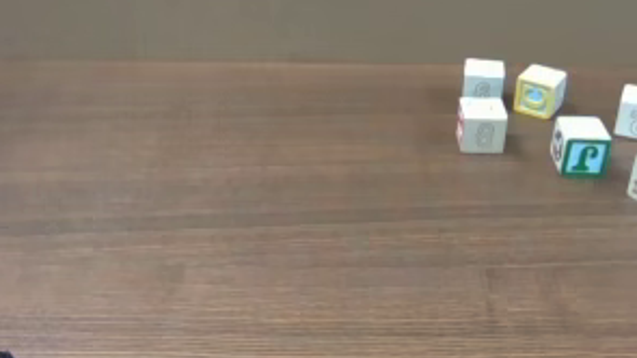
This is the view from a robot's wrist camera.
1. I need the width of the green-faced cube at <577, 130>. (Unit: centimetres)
Roughly 4 cm
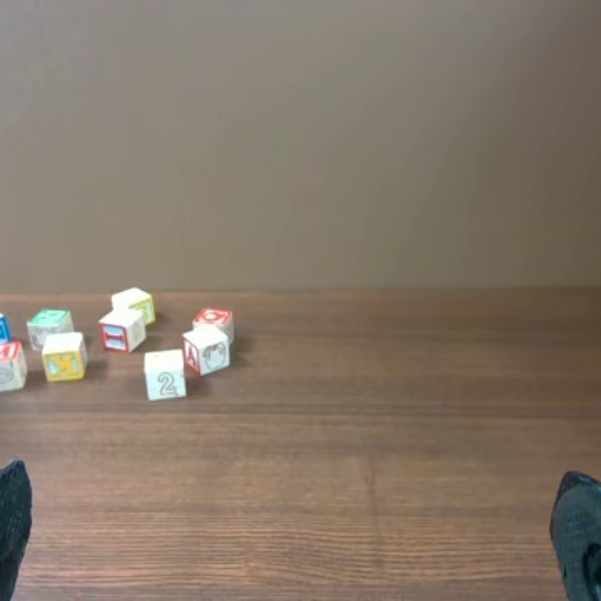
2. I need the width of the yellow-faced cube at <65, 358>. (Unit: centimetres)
Roughly 4 cm
